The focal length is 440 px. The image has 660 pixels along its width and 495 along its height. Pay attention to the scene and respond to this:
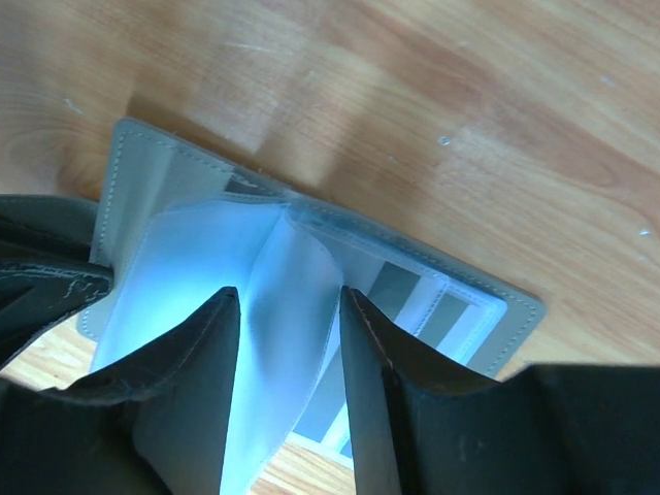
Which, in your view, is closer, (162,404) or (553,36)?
(162,404)

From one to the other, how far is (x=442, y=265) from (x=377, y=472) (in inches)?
3.35

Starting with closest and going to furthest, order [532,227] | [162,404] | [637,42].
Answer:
[162,404]
[637,42]
[532,227]

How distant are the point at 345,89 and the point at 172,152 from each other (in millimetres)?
59

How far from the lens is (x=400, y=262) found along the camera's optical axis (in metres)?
0.148

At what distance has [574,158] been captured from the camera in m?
0.139

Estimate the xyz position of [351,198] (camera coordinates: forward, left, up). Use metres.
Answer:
(0.151, -0.007, 0.017)

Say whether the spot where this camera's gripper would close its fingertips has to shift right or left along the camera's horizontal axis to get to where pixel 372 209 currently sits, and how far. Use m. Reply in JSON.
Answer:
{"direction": "right", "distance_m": 0.034}

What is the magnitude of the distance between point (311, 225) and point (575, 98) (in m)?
0.085

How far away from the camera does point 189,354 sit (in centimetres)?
8.7

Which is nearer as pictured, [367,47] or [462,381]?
[462,381]

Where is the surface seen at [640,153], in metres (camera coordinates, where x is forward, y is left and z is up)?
(0.137, -0.090, 0.028)

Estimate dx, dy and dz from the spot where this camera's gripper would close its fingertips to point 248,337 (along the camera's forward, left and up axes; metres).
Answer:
(0.000, 0.008, -0.013)

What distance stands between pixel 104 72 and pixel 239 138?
0.164ft

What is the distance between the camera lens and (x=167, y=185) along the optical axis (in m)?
0.144

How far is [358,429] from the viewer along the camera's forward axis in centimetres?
10.5

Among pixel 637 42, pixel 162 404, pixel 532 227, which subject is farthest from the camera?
pixel 532 227

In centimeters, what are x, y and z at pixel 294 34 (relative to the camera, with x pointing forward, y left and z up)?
(13.1, 1.1, 6.4)

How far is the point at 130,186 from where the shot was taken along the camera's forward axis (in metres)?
0.146

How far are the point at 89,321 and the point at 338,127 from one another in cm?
13.5

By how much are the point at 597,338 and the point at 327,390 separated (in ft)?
0.322

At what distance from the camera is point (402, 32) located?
128 mm

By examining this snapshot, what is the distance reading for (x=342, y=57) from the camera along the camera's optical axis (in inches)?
5.21

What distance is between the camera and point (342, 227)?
148 millimetres

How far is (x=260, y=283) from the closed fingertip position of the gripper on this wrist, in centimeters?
0.7

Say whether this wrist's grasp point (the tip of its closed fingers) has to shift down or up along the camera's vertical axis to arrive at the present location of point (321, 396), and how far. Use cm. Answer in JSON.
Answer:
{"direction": "down", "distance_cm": 4.0}

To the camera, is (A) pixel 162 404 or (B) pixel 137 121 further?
(B) pixel 137 121
